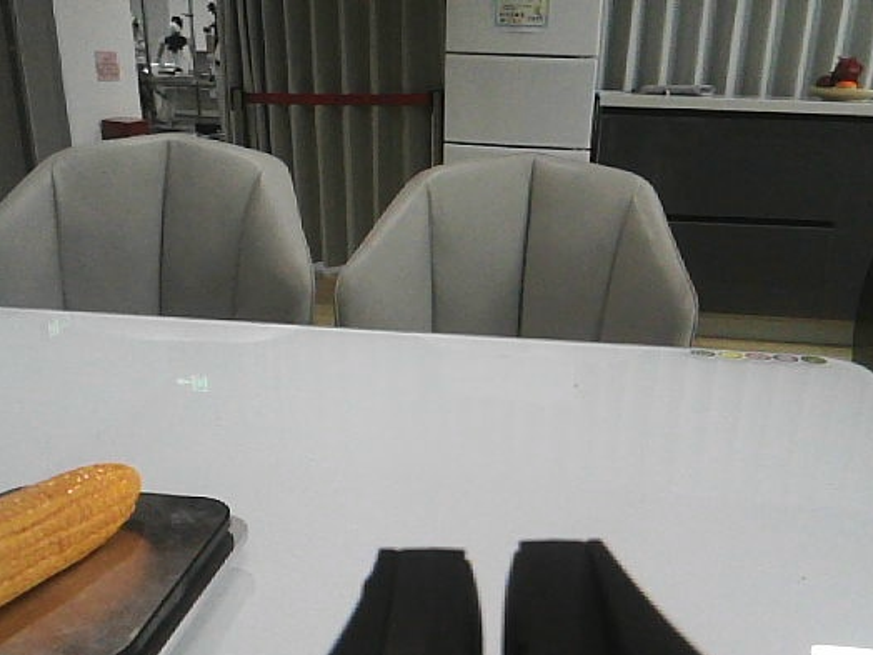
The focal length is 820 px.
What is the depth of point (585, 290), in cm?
114.3
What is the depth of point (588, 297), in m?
1.143
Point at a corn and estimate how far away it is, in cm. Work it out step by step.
Position in the image: (29, 534)
Endpoints: (9, 493), (53, 574)
Span in the image = sqrt((53 - 9)^2 + (574 - 493)^2) = 92 px
Actual span: about 4.3 cm
Distance from the camera = focal length * actual span / span in the image = 820 * 4.3 / 92 = 38.3 cm
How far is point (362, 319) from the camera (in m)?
1.095
